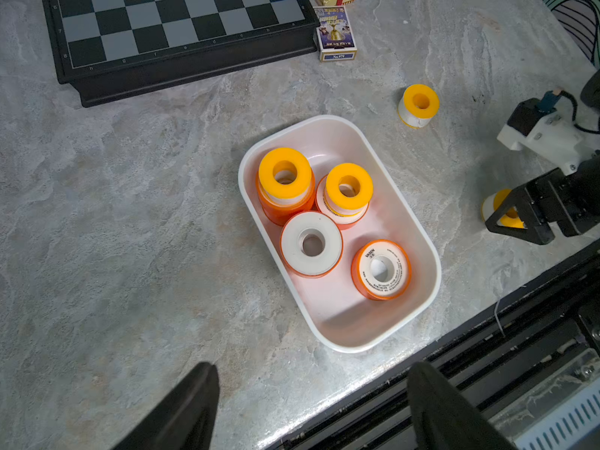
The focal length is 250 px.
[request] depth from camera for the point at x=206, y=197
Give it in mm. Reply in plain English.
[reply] The camera sees the point at x=206, y=197 at a depth of 347 mm.
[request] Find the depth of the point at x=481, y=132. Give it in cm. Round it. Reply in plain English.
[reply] Measured from the camera, the point at x=481, y=132 is 39 cm away.
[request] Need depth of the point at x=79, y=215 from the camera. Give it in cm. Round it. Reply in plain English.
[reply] The point at x=79, y=215 sits 33 cm from the camera.
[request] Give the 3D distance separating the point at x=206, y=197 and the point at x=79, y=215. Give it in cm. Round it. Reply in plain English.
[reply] The Euclidean distance from the point at x=206, y=197 to the point at x=79, y=215 measures 15 cm.
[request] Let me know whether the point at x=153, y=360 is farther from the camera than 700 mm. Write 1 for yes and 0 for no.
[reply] 0
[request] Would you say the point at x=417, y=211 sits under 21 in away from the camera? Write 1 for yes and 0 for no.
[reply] 1
